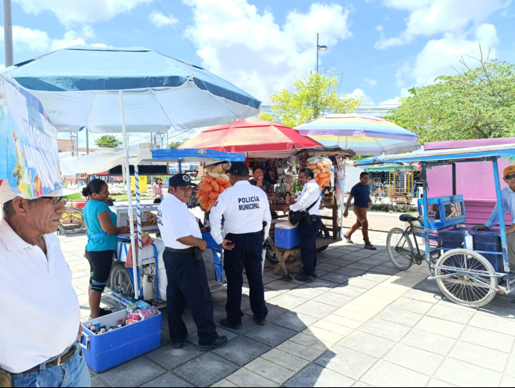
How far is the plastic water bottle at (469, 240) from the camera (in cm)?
463.3
